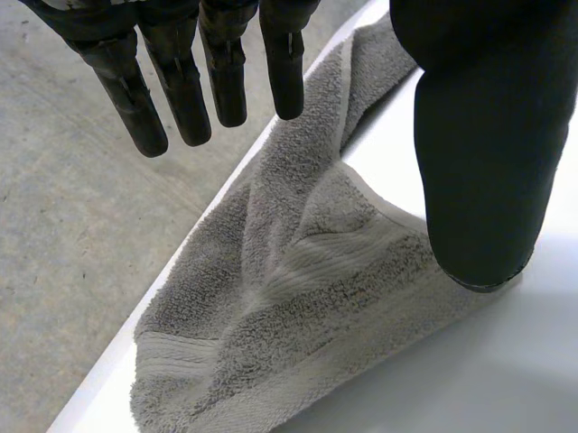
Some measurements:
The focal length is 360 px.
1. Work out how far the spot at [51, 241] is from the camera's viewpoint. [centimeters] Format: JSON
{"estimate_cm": 56.4}
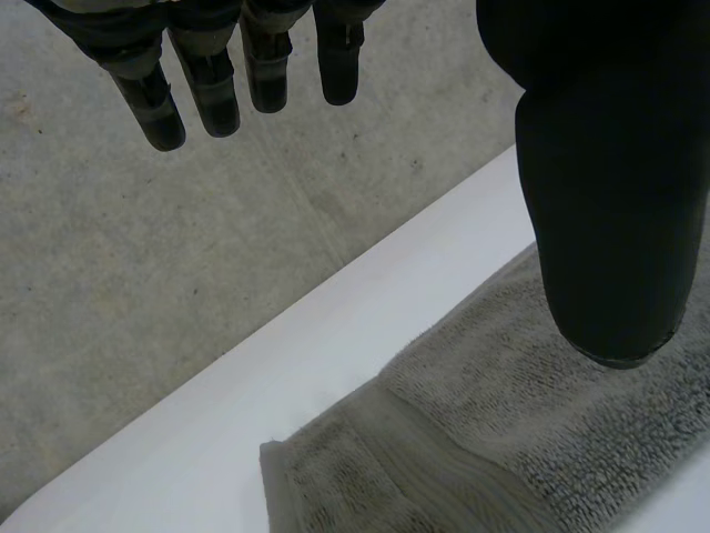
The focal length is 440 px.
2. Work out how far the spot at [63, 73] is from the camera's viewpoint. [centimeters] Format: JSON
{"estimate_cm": 54.3}
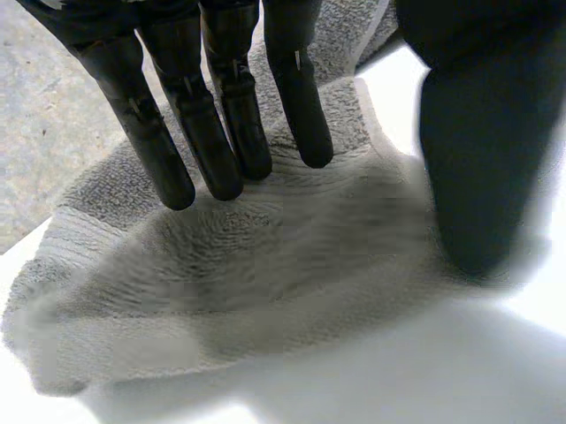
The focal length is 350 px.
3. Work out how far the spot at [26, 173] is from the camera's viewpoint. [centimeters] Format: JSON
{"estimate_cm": 51.8}
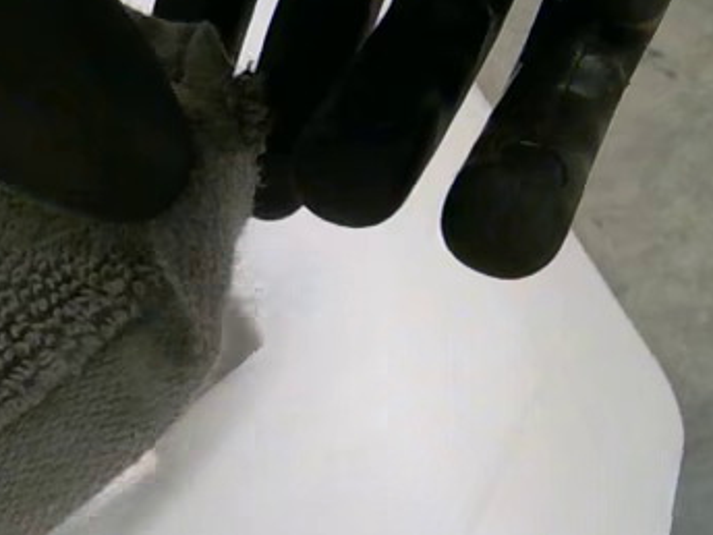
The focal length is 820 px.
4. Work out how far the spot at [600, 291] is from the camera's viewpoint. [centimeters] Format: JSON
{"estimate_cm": 61.3}
